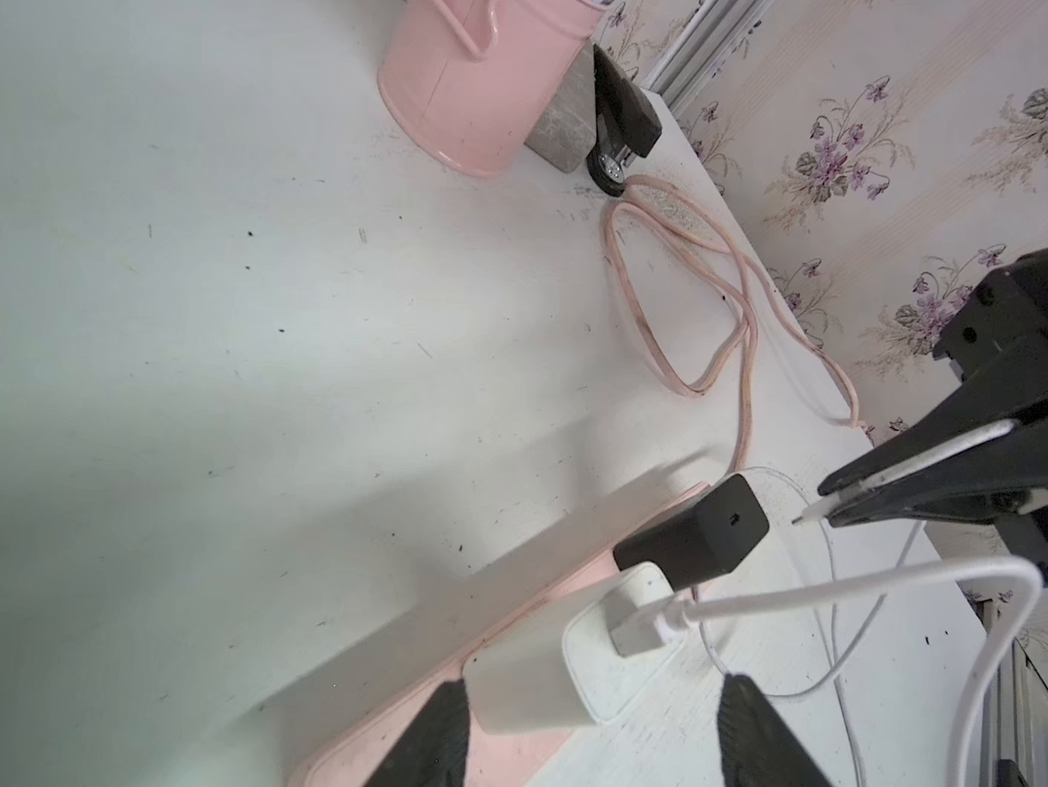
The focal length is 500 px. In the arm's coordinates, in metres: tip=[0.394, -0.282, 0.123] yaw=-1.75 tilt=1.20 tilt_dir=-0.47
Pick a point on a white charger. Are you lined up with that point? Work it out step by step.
White charger: at (552, 674)
Spot straight below the gripper: (397, 749)
Gap right in the image: about 0.011 m
Gap up in the image: about 0.011 m
Image right, in the arm's axes = (cos(yaw), sin(yaw)) = (cos(-1.75), sin(-1.75)) = (-0.178, -0.984)
Image up, in the arm's axes = (-sin(yaw), cos(yaw)) = (0.984, -0.178)
Move = gap right * image right + gap up * image up = 0.011 * (-0.178, -0.984) + 0.011 * (0.984, -0.178) = (0.009, -0.013) m
Goal = tip + move = (0.394, -0.282) + (0.009, -0.013) = (0.403, -0.295) m
Distance to move = sqrt(0.009^2 + (-0.013)^2) = 0.016 m
Lined up (within 0.02 m)? 0.016 < 0.02, so yes
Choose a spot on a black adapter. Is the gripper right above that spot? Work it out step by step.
Black adapter: at (689, 534)
Spot straight below the gripper: (397, 749)
Gap right in the image: about 0.074 m
Gap up in the image: about 0.066 m
Image right, in the arm's axes = (cos(yaw), sin(yaw)) = (cos(-1.75), sin(-1.75)) = (-0.178, -0.984)
Image up, in the arm's axes = (-sin(yaw), cos(yaw)) = (0.984, -0.178)
Move = gap right * image right + gap up * image up = 0.074 * (-0.178, -0.984) + 0.066 * (0.984, -0.178) = (0.052, -0.085) m
Goal = tip + move = (0.394, -0.282) + (0.052, -0.085) = (0.446, -0.367) m
Distance to move = sqrt(0.052^2 + (-0.085)^2) = 0.100 m
Lined up (within 0.02 m)? 0.100 >= 0.02, so no
